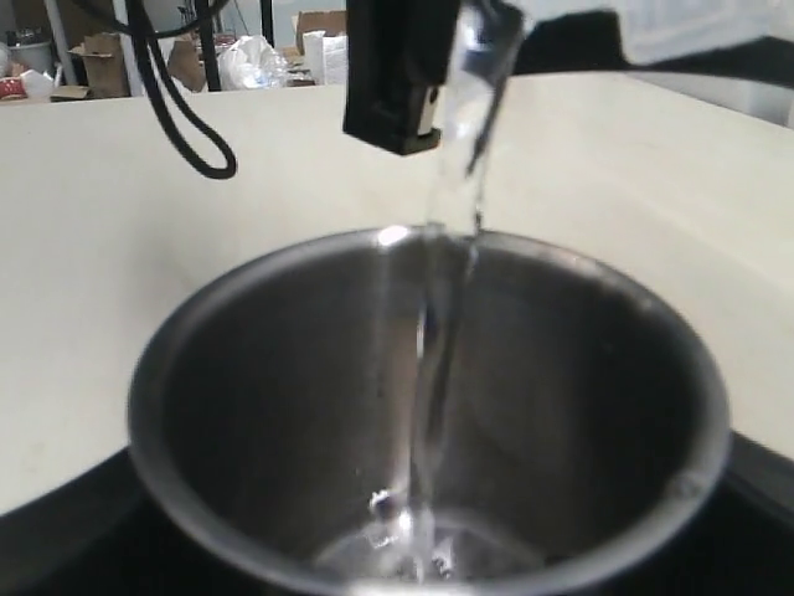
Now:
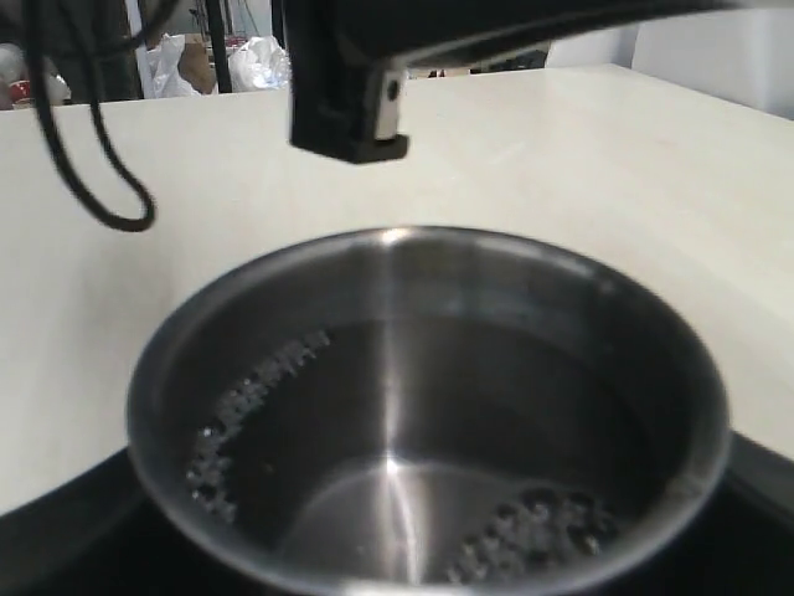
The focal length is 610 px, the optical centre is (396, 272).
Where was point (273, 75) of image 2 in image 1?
[263, 75]
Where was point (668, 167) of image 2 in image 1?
[653, 169]
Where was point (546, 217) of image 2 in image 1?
[534, 218]
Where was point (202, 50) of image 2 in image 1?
[192, 48]
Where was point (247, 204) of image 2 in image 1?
[238, 202]
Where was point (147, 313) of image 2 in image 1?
[137, 310]
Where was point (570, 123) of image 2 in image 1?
[558, 125]
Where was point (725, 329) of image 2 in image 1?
[707, 328]
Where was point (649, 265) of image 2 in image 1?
[634, 265]
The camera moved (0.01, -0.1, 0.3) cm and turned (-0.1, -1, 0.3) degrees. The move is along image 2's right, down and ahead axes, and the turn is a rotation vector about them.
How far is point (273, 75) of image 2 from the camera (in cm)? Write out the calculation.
Match in image 1: (263, 75)
Lens distortion: small
With the camera's turn undone = (263, 75) rotated by (0.1, 1, -0.3) degrees = (273, 75)
Parallax in x = 273 − 273 = 0 px, too small to triangulate
Estimated depth ≈ 283.1 cm
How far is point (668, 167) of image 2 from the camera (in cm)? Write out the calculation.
Match in image 1: (653, 169)
Lens distortion: small
With the camera's turn undone = (653, 169) rotated by (0.1, 1, -0.3) degrees = (665, 166)
Parallax in x = 665 − 668 = -3 px, too small to triangulate
Estimated depth ≈ 36.7 cm
